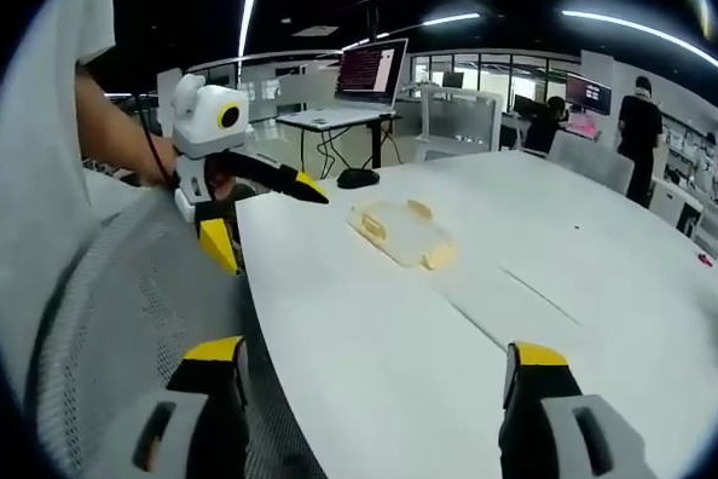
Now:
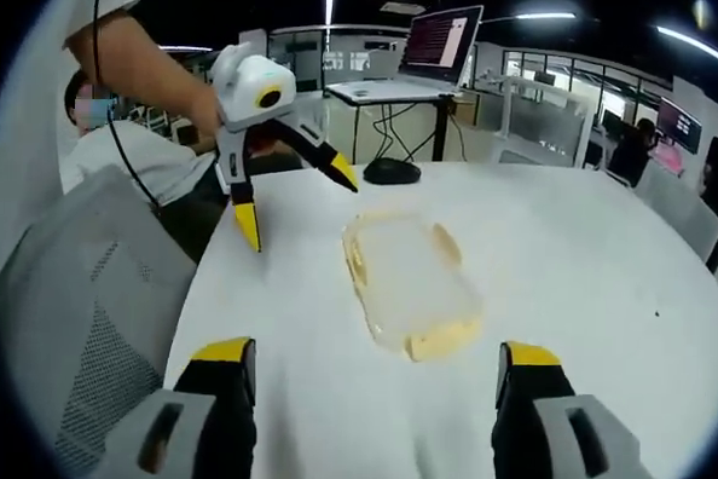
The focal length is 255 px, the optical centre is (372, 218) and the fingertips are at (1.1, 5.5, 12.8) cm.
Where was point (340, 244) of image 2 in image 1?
[348, 227]
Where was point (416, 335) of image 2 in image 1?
[427, 254]
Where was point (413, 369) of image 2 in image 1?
[432, 274]
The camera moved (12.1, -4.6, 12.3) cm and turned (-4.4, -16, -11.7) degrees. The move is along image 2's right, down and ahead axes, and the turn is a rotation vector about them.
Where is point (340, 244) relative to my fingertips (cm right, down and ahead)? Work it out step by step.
In image 1: (348, 227)
Lens distortion: small
With the camera's turn undone = (348, 227) rotated by (4.4, 16, 11.7) degrees = (420, 210)
Disparity in x = 420 - 340 = 80 px
Pixels from centre = 420 - 372 = 48 px
Depth = (focal length * move right - pixels from centre * move ahead) / disparity = (255 * 12.1 - 48 * 12.3) / 80 = (3085.5 - 590.4) / 80 = 2495.1 / 80 = 31.2 cm
Right of the camera = (x - centre x) * depth / focal length = (340 - 372) * 31.2 / 255 = -3.9 cm
Down from the camera = (y - centre y) * depth / focal length = (244 - 218) * 31.2 / 255 = 3.2 cm
From the fingertips = (right, down, depth) - fingertips = (-3.9, 3.2, 31.2) - (1.1, 5.5, 12.8) = (-5.0, -2.3, 18.4) cm
Between the fingers? no
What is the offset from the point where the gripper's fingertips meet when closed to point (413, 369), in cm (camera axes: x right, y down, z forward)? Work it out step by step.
In image 1: (432, 274)
Lens distortion: too large to triangulate
Depth ~ 17.5 cm
Right of the camera ~ 3.3 cm
Down from the camera ~ 12.0 cm
From the fingertips = (right, down, depth) - fingertips = (3.3, 12.0, 17.5) - (1.1, 5.5, 12.8) = (2.2, 6.5, 4.7) cm
Between the fingers? no
